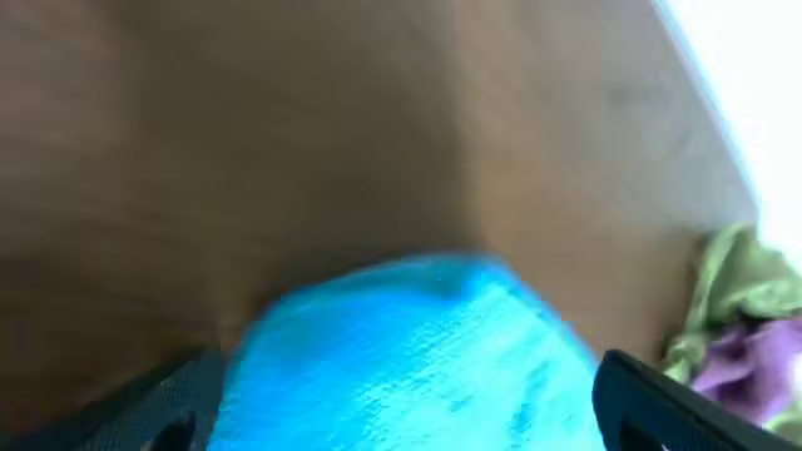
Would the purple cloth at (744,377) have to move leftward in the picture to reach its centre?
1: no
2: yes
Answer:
2: yes
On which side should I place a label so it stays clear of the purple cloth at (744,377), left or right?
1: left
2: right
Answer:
1: left
